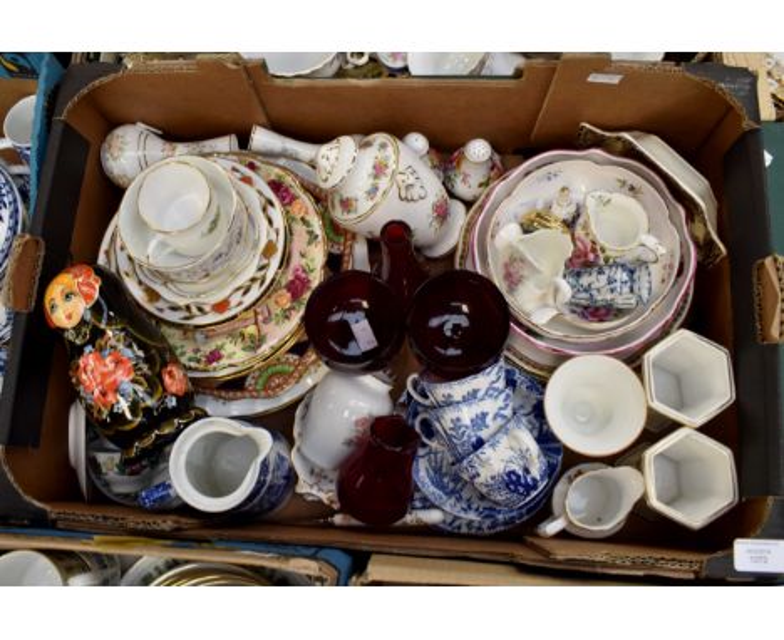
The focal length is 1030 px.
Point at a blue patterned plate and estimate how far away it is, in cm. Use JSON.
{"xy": [464, 491], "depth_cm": 87.9}
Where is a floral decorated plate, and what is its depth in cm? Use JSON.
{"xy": [598, 340], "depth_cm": 86.5}
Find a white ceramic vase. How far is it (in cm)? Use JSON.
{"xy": [149, 149], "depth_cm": 94.4}
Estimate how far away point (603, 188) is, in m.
0.914
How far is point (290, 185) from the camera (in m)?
0.921
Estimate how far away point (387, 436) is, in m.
0.801
